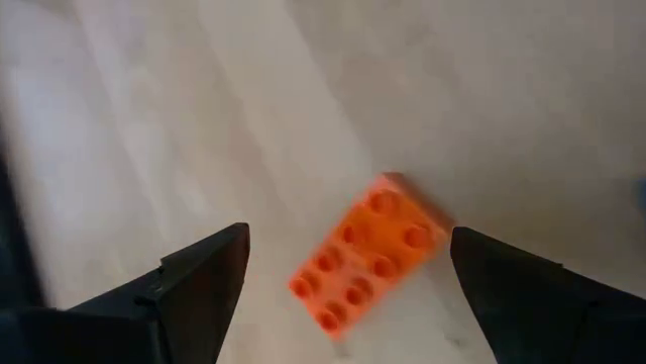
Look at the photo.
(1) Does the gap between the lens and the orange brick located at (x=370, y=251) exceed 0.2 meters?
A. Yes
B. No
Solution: B.
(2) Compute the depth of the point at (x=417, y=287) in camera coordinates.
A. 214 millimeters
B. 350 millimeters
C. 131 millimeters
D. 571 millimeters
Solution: C.
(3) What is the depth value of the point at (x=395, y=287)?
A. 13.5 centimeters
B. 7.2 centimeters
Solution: A.
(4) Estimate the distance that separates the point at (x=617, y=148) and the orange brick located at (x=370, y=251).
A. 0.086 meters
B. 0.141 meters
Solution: A.
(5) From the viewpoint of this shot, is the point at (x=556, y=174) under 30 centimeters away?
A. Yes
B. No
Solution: A.
